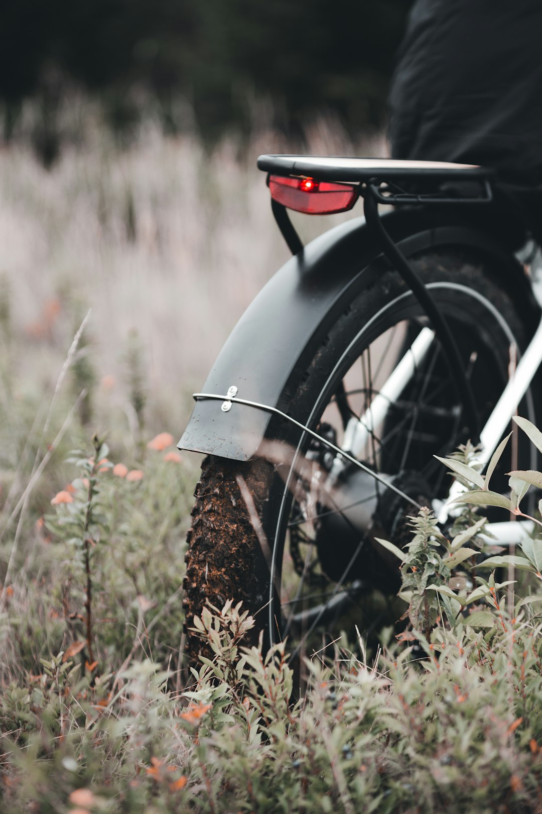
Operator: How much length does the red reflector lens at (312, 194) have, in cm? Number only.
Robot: 10.0
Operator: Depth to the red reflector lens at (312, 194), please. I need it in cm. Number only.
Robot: 95.7
